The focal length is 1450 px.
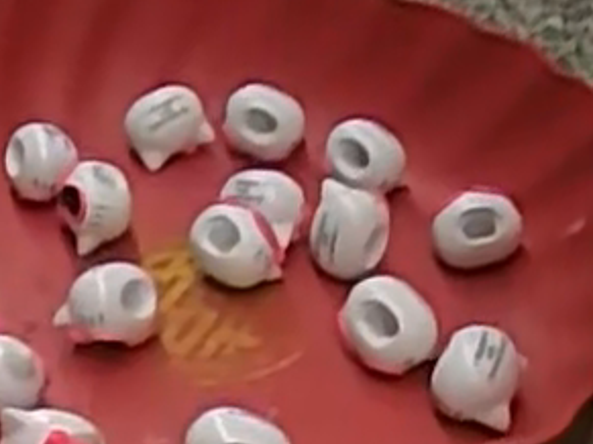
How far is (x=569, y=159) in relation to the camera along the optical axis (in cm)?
42.6

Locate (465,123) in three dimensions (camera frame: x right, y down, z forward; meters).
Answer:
(0.053, -0.031, 0.456)

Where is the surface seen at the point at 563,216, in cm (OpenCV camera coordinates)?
(7.7, -0.2, 42.3)

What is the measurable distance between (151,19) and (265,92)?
0.163ft

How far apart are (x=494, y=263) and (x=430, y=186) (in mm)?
45

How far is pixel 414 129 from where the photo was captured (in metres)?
0.463

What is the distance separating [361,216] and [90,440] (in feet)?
0.369

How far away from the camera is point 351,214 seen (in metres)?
0.409

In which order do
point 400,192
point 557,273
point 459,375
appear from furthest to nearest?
1. point 400,192
2. point 557,273
3. point 459,375

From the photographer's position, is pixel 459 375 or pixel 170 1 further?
pixel 170 1

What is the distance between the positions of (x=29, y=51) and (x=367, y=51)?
0.357ft

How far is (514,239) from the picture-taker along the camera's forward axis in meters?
0.424

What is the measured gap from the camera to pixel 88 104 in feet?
1.536

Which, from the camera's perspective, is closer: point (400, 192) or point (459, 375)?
point (459, 375)

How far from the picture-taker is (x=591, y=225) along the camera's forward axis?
41.6cm

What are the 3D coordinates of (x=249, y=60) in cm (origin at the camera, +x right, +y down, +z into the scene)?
(-1.6, -5.4, 48.0)

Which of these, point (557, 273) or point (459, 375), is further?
point (557, 273)

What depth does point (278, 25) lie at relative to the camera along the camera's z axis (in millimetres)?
475

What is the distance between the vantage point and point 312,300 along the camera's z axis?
1.349ft

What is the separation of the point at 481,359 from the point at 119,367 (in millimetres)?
96

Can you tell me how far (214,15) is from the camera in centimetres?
47.9

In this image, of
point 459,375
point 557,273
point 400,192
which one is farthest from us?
point 400,192
